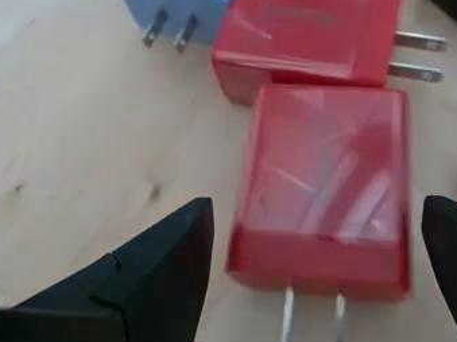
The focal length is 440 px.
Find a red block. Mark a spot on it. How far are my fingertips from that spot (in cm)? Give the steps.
Where the fingertips would meet: at (316, 211), depth ≈ 11.0 cm
Red block: at (321, 224), depth ≈ 10.9 cm
Ahead = object depth - fingertip depth = 10.9 - 11.0 = -0.1 cm
Right of the fingertips ≈ 0.1 cm
Down from the fingertips ≈ 0.3 cm
Distance = √(ahead² + right² + down²) = √((-0.1)² + 0.1² + 0.3²) = 0.3 cm
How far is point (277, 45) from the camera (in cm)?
13.7
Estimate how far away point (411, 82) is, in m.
0.156
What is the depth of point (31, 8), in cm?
19.7
